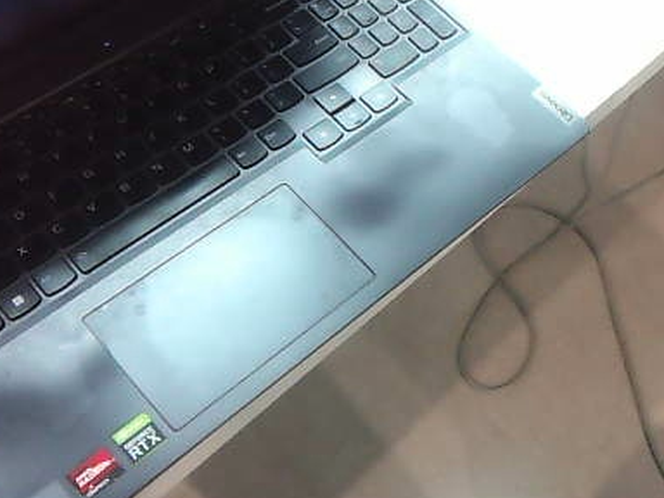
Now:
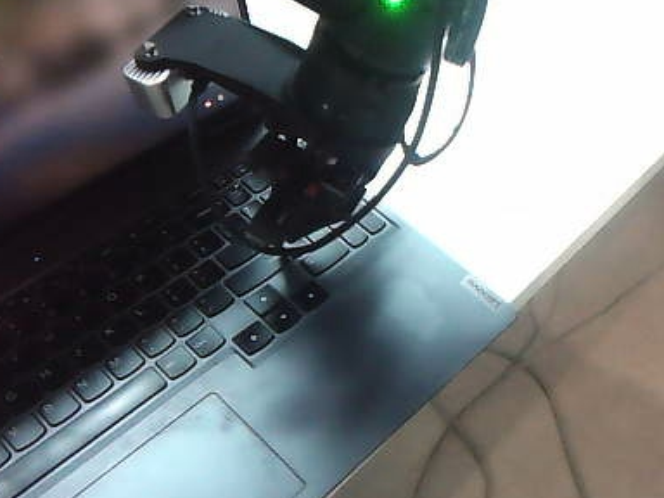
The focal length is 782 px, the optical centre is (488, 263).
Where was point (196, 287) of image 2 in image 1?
[265, 82]
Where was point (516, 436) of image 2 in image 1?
[561, 293]
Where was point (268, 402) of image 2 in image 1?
[338, 196]
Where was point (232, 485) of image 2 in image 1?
[304, 270]
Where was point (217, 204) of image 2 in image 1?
[285, 0]
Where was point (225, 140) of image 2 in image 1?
out of view
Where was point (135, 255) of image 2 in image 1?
[204, 46]
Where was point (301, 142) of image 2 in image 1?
moved
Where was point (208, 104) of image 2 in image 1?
out of view
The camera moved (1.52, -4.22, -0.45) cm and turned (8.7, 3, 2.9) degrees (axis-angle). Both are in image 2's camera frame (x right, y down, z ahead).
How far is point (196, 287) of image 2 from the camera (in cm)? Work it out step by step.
In image 1: (265, 82)
Lens distortion: small
Without the rotation = (265, 82) rotated by (-8.7, -3, -2.9) degrees = (220, 214)
Disparity in y = 214 - 287 = -73 px
Pixels from centre = 214 - 263 = -49 px
Depth = (focal length * move down - pixels from centre * move ahead) / disparity = (782 * (-4.22) - (-49) * (-0.45)) / (-73) = (-3300.04 - 22.05) / (-73) = -3322.09 / (-73) = 45.5 cm
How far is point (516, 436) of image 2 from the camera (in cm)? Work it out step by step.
In image 1: (561, 293)
Lens distortion: small
Without the rotation = (561, 293) rotated by (-8.7, -3, -2.9) degrees = (525, 410)
Disparity in y = 410 - 436 = -26 px
Pixels from centre = 410 - 263 = 147 px
Depth = (focal length * move down - pixels from centre * move ahead) / disparity = (782 * (-4.22) - 147 * (-0.45)) / (-26) = (-3300.04 - (-66.15)) / (-26) = -3233.89 / (-26) = 124.4 cm
